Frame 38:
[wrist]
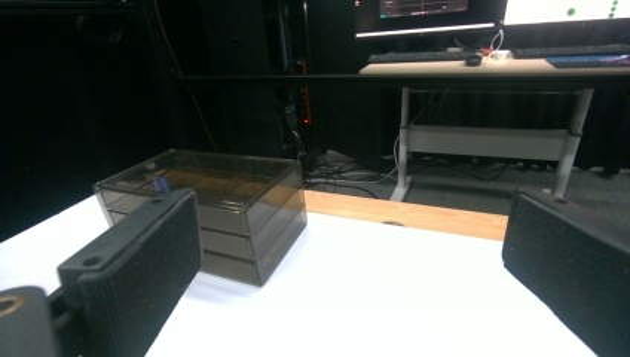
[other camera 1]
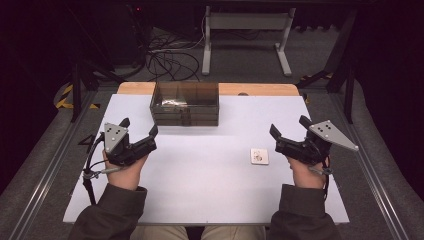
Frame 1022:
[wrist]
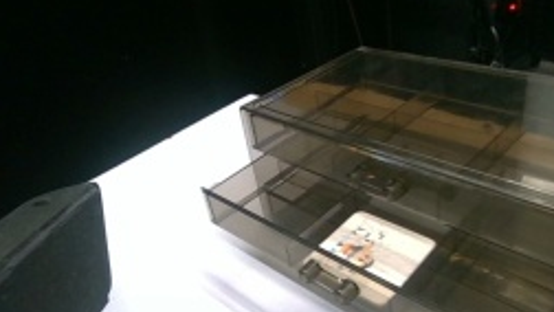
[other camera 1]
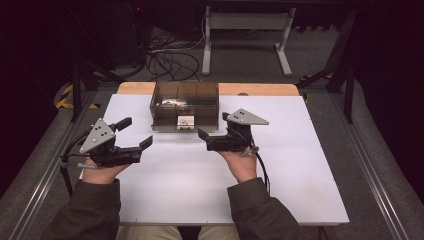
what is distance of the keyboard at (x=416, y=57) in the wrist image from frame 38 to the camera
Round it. It's 1.4 m away.
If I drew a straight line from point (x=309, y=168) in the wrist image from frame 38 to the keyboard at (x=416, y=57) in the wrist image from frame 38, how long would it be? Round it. About 1.1 m, straight-line.
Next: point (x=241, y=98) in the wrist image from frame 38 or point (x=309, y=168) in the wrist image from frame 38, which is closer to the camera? Point (x=241, y=98) in the wrist image from frame 38 is in front.
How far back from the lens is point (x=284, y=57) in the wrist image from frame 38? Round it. The camera is 2.0 m from point (x=284, y=57) in the wrist image from frame 38.
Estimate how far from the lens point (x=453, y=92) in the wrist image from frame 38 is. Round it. About 2.0 m from the camera.
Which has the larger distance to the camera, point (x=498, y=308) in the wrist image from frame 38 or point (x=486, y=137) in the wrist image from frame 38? It would be point (x=486, y=137) in the wrist image from frame 38.
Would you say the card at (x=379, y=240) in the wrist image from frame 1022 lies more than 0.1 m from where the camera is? yep
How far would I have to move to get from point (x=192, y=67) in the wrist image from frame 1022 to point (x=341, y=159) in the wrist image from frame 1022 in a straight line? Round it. Approximately 1.0 m.
